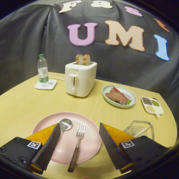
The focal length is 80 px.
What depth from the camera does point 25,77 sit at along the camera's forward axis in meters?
0.682

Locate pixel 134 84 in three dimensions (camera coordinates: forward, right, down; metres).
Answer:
(0.678, 0.423, -0.058)

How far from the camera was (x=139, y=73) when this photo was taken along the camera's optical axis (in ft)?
2.023

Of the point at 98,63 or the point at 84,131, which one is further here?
the point at 98,63

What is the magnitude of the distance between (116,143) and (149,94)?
2.087 ft

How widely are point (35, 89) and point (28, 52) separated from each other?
58.6 cm

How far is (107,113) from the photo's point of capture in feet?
1.087

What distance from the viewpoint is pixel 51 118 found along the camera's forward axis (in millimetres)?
241

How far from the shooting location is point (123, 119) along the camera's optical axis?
0.302m

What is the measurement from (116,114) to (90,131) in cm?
14.9

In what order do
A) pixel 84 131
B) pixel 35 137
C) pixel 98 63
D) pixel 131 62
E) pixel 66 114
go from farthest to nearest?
pixel 98 63
pixel 131 62
pixel 66 114
pixel 84 131
pixel 35 137

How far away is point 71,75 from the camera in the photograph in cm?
34.5

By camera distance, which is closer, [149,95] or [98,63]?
[149,95]

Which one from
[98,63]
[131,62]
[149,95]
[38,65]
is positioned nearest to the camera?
[38,65]

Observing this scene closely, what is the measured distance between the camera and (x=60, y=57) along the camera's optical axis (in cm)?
76.7

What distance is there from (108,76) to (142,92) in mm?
346

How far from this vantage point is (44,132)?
0.092m

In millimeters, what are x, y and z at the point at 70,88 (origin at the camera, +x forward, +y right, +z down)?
(391, -91, -7)

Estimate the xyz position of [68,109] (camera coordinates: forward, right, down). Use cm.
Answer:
(32.5, -8.7, 9.8)

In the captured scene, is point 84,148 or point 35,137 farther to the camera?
point 84,148

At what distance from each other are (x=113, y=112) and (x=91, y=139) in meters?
0.176

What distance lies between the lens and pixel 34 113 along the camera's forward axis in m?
0.269

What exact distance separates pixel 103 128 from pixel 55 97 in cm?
32.8
